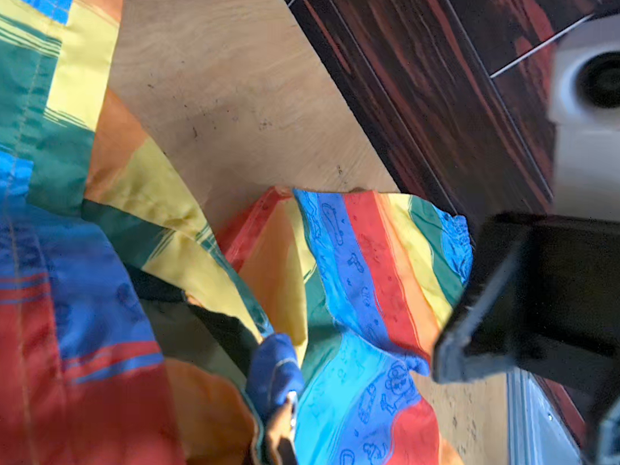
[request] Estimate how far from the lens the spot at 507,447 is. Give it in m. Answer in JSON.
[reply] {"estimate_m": 0.527}
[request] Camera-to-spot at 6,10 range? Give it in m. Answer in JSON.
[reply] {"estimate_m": 0.131}
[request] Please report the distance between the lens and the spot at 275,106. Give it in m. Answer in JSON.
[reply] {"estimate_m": 0.393}
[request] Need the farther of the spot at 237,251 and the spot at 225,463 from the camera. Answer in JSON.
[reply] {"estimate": "spot at 237,251"}
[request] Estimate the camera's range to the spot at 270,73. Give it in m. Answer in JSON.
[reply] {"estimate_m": 0.409}
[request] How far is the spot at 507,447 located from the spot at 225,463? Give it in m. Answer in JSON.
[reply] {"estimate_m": 0.559}
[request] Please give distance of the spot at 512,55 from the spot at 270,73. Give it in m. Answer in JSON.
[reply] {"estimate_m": 0.286}
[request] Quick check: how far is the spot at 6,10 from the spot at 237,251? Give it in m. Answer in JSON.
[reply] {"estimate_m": 0.172}
